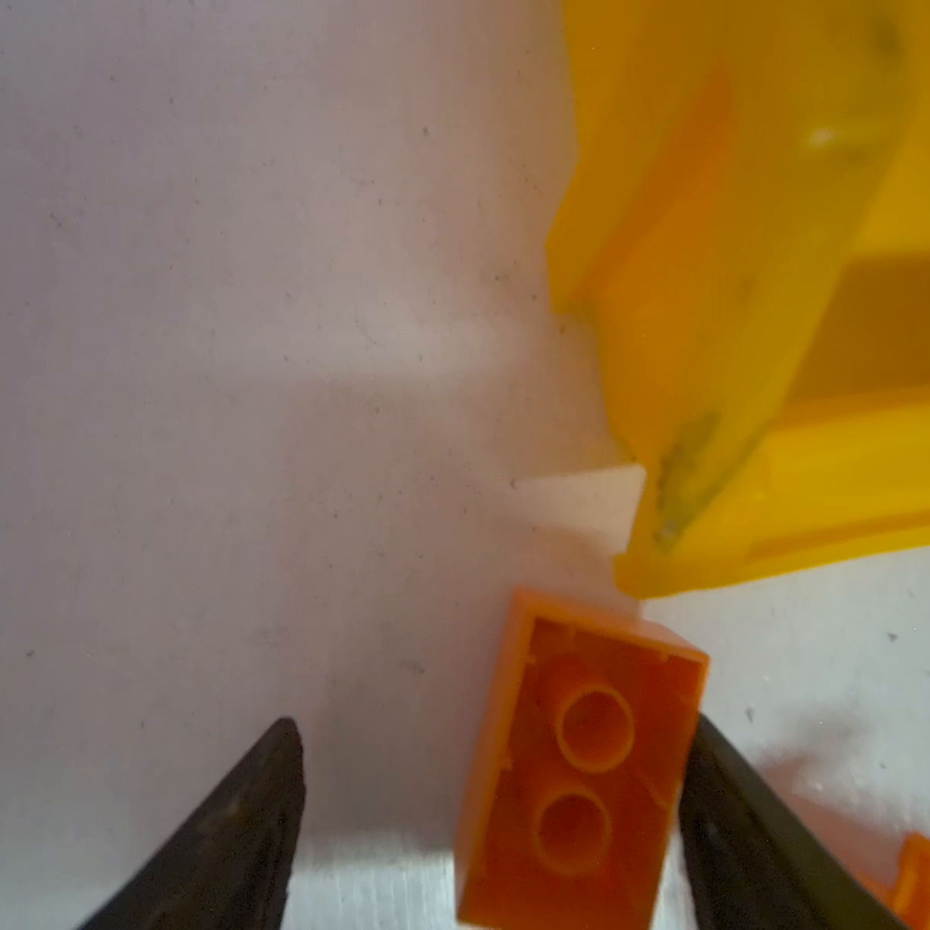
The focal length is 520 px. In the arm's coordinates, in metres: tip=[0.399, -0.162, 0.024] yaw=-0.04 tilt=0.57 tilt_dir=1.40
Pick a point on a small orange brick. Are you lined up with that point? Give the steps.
Small orange brick: at (582, 773)
Going straight down, the gripper lands at: (477, 758)
Gap right in the picture ≈ 0.017 m
Gap up in the picture ≈ 0.000 m
Picture right, in the arm's axes = (cos(yaw), sin(yaw)) = (cos(-0.04), sin(-0.04)) = (0.999, -0.040)
Picture up, in the arm's axes = (-sin(yaw), cos(yaw)) = (0.040, 0.999)
Move = gap right × picture right + gap up × picture up = 0.017 × (0.999, -0.040) + 0.000 × (0.040, 0.999) = (0.017, -0.001) m
Goal = tip + move = (0.399, -0.162) + (0.017, -0.001) = (0.416, -0.163) m
Length of the move = √(0.017² + (-0.001)²) = 0.017 m
Lined up (within 0.02 m)? 0.017 < 0.02, so yes
